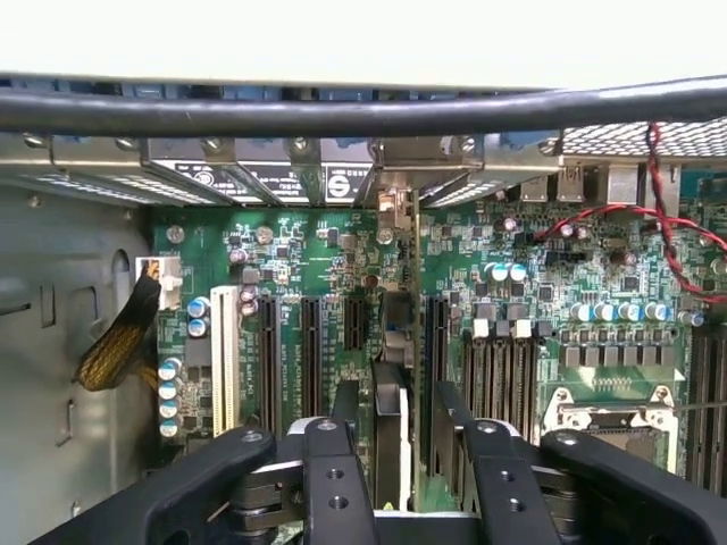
The image puts the spot at 534,237 at a depth of 20.9 centimeters.
From where the picture was taken, the green motherboard @ 544,274 is about 22.6 centimeters away.
Of the spot at 604,397 and the spot at 582,80, the camera is closer to the spot at 582,80.
Of the spot at 372,256 and the spot at 585,77, the camera is farther from the spot at 372,256.
The real-world distance between the spot at 604,397 and the green motherboard @ 544,274 is approximately 7.4 centimeters.
The spot at 160,432 sits 20.8 centimeters from the camera.
The spot at 583,329 has a depth from the camera of 22.9 centimeters.
distance from the spot at 372,256 to the spot at 534,237 is roughly 7.7 centimeters
